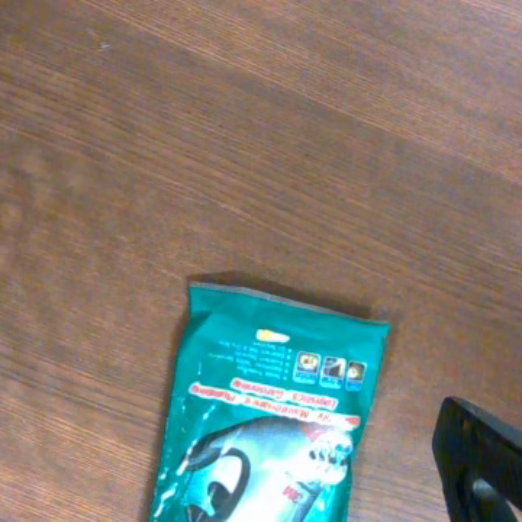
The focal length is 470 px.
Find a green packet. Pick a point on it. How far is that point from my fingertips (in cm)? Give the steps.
Where the fingertips would meet: pixel (201, 428), depth ≈ 9.5 cm
Green packet: pixel (280, 357), depth ≈ 31.3 cm
Ahead = object depth - fingertip depth = 31.3 - 9.5 = 21.8 cm
Right of the fingertips ≈ 5.0 cm
Down from the fingertips ≈ 3.0 cm
Total distance = sqrt(ahead^2 + right^2 + down^2) = sqrt(21.8^2 + 5.0^2 + 3.0^2) = 22.6 cm
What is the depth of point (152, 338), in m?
0.33
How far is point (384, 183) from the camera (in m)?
0.35
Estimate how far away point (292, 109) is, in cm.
35.4
